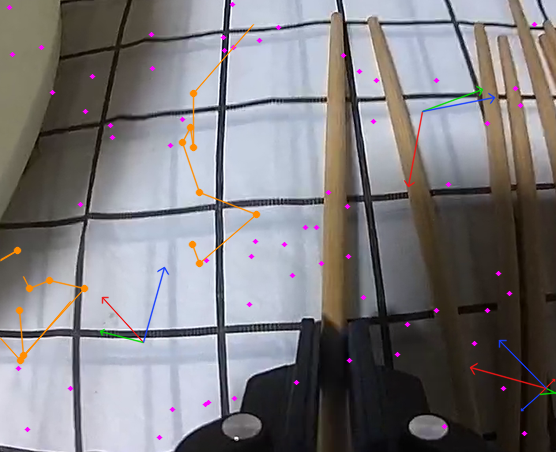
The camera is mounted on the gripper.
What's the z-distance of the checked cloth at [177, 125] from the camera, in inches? Roughly 6.6 in
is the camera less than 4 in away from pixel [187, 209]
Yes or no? No
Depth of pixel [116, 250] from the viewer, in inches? Roughly 5.9 in
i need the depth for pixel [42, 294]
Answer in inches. Roughly 5.8 in
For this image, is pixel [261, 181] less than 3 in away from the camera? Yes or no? No
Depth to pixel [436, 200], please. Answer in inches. Roughly 5.8 in
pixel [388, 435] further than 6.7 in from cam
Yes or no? No
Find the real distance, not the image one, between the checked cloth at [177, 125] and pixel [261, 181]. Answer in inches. Roughly 1.5 in
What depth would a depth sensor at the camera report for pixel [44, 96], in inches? Roughly 6.2 in
